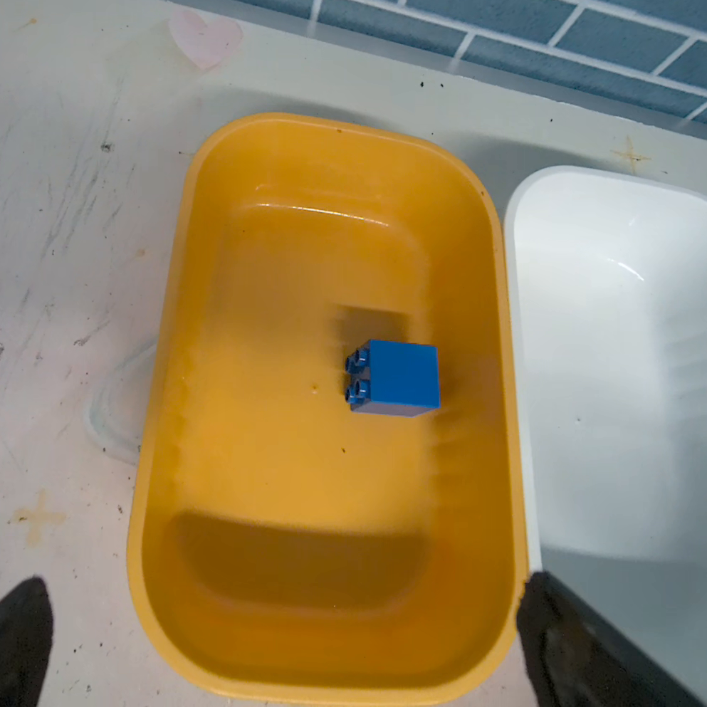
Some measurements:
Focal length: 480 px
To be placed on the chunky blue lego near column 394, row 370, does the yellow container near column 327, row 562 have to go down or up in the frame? up
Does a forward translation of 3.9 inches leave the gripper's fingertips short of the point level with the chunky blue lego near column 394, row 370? yes
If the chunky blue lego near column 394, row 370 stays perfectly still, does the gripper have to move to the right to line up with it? yes
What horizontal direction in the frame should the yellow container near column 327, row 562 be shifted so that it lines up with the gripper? left
